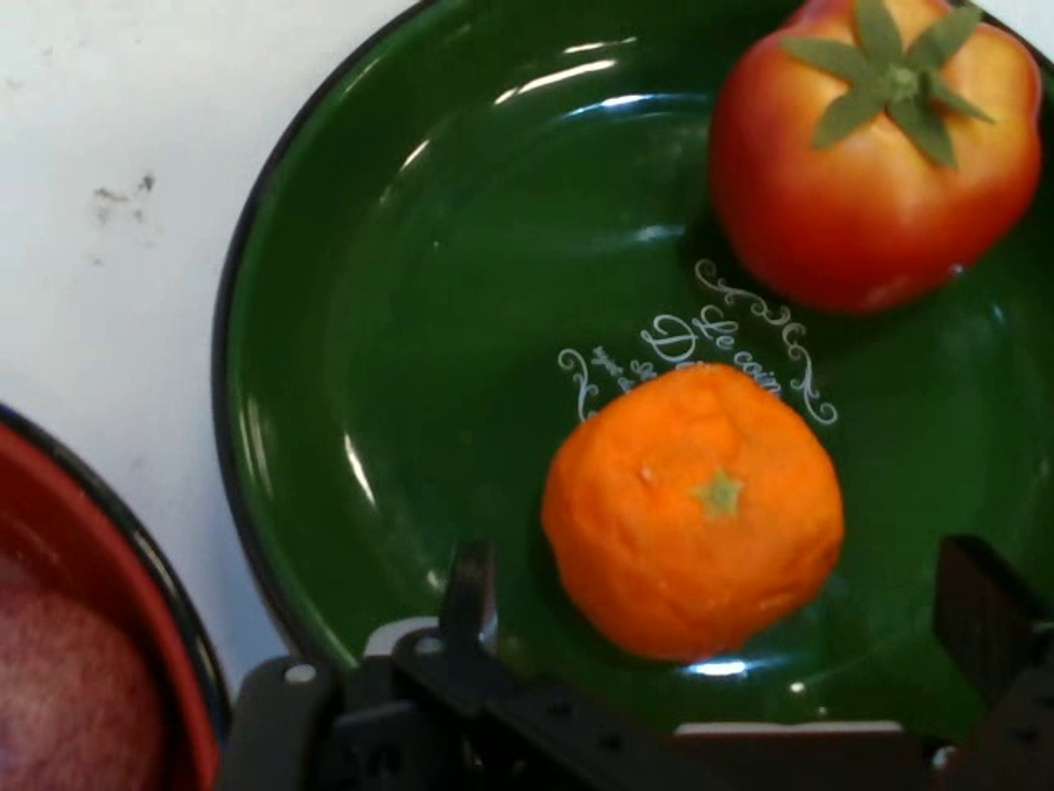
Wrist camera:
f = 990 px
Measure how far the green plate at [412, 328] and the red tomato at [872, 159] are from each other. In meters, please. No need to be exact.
The distance is about 0.12 m.

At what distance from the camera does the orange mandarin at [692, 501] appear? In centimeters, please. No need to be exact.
Maybe 19 cm.

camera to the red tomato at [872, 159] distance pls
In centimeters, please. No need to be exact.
It's about 21 cm away.

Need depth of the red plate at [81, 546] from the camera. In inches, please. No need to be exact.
9 in or so.

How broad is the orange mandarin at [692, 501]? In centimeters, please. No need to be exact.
Around 6 cm, I'd say.

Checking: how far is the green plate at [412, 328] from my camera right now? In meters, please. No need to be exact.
0.26 m or so.

